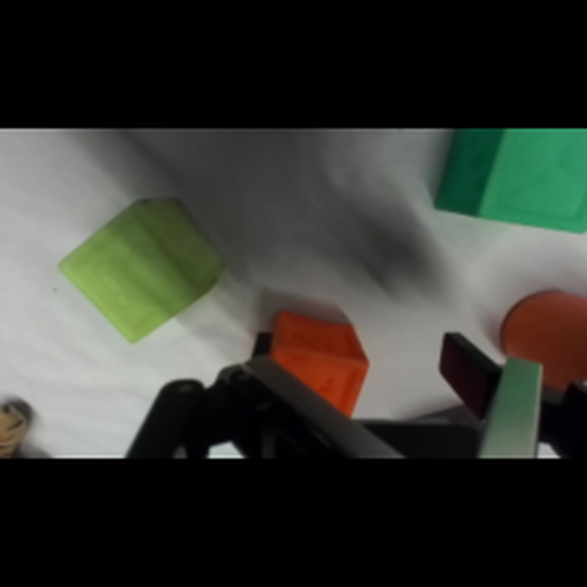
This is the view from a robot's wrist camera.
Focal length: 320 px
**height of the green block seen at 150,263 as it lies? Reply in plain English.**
The green block seen at 150,263 stands 0.052 m high.

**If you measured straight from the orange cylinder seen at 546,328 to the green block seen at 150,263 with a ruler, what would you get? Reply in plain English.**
Measured in 3D, the distance from the orange cylinder seen at 546,328 to the green block seen at 150,263 is 0.227 m.

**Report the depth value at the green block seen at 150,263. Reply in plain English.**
The picture puts the green block seen at 150,263 at a depth of 0.158 m.

